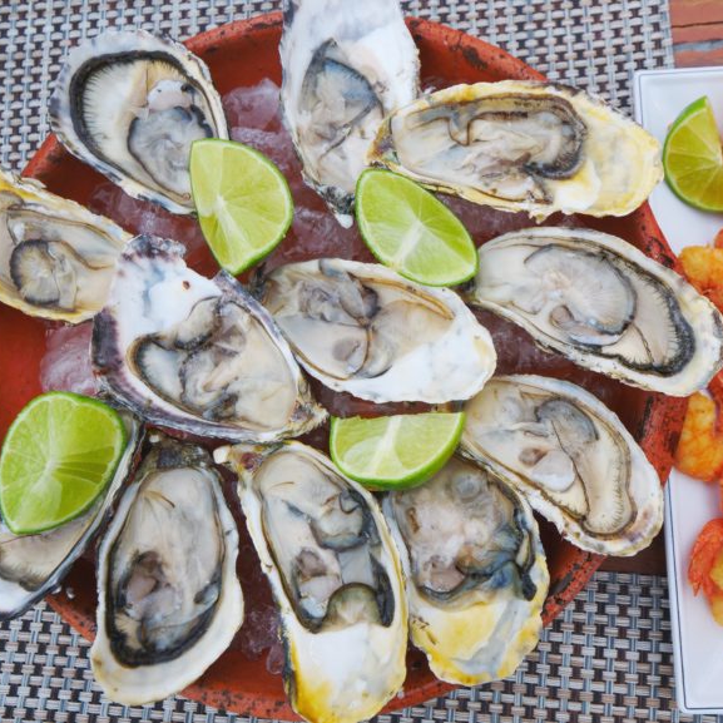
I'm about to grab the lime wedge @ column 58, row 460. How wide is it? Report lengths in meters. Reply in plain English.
About 0.046 m across.
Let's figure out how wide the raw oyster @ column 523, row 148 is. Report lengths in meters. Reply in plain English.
0.042 m, roughly.
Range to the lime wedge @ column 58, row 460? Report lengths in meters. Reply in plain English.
Its depth is about 0.357 m.
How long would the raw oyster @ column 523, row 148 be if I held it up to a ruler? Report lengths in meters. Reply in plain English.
around 0.095 m
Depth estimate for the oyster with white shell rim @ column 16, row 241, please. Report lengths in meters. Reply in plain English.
0.389 m from the camera.
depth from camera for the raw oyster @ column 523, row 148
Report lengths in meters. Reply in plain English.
Roughly 0.407 m.
